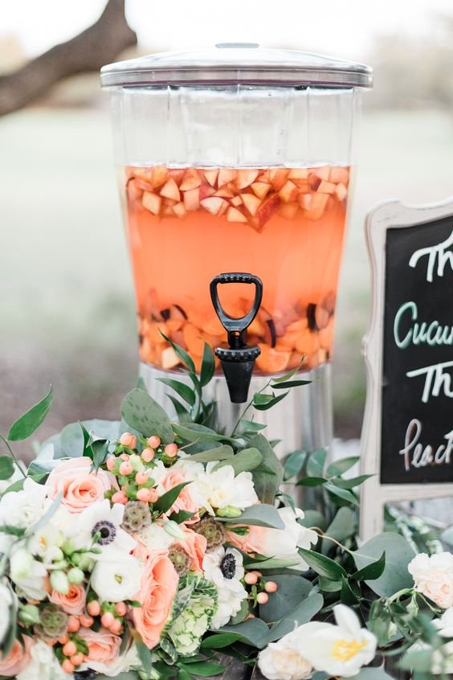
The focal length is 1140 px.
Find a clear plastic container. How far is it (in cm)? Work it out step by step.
Position in the image: (236, 194)
Edge pixels: (231, 45), (258, 373)
Apparent size = √((258 − 231)² + (373 − 45)²) = 329 px
Physical size ≈ 27.4 cm
Distance = focal length × physical size ÷ apparent size = 1140 × 27.4 ÷ 329 = 94.9 cm
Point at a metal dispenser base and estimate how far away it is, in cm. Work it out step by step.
Position in the image: (279, 419)
Edge pixels: (144, 383), (332, 419)
Apparent size = √((332 − 144)² + (419 − 383)²) = 191 px
Physical size ≈ 16.7 cm
Distance = focal length × physical size ÷ apparent size = 1140 × 16.7 ÷ 191 = 99.7 cm
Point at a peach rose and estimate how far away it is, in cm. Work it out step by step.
Position in the image: (155, 597)
Edge pixels: (147, 645), (163, 550)
Apparent size = √((163 − 147)² + (645 − 550)²) = 96 px
Physical size ≈ 6.8 cm
Distance = focal length × physical size ÷ apparent size = 1140 × 6.8 ÷ 96 = 80.8 cm
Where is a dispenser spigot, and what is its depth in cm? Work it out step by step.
Position in the image: (237, 337)
Edge pixels: (235, 272), (238, 403)
Apparent size = √((238 − 235)² + (403 − 272)²) = 131 px
Physical size ≈ 10.1 cm
Distance = focal length × physical size ÷ apparent size = 1140 × 10.1 ÷ 131 = 87.9 cm
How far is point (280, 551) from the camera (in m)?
0.884
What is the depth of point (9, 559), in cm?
78.0
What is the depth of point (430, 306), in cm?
97.6
